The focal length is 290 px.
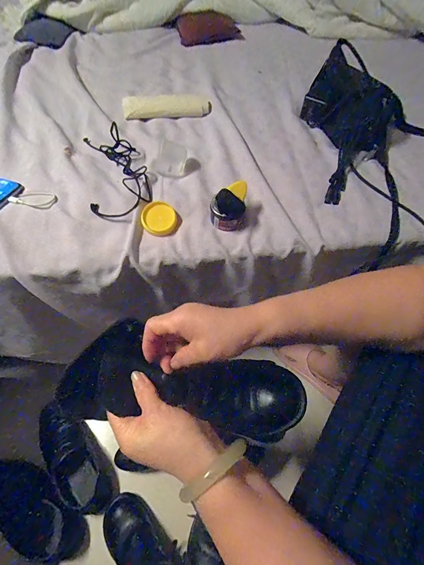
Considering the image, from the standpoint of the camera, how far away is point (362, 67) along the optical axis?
22.57 inches

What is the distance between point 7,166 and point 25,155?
0.039 metres

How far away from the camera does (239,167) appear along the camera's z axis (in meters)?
0.529

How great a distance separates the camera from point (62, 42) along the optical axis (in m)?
0.804

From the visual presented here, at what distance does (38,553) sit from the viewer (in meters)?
0.594

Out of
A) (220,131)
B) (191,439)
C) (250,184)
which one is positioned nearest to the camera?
(191,439)

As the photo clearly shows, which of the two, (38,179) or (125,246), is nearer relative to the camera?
(125,246)

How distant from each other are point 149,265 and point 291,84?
572 millimetres

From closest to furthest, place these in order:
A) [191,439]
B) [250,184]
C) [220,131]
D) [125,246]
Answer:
[191,439], [125,246], [250,184], [220,131]

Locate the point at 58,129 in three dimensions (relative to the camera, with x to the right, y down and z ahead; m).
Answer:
(-0.304, -0.303, 0.577)

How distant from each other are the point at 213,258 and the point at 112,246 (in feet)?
0.528

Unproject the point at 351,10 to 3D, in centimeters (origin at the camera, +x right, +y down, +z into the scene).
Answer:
(36.5, -71.3, 76.3)

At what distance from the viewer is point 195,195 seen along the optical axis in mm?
500

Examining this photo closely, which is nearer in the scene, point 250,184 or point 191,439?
point 191,439

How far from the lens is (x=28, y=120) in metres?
0.598

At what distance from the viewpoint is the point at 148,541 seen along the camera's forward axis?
23.62 inches

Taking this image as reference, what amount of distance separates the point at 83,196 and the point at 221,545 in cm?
49.1

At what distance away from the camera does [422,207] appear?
19.95 inches

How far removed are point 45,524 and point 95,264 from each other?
594 mm

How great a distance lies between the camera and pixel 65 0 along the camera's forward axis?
0.803 m

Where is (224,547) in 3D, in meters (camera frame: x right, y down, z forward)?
(0.010, 0.220, 0.242)

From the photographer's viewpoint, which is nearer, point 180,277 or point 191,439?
point 191,439

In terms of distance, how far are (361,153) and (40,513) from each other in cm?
98.4
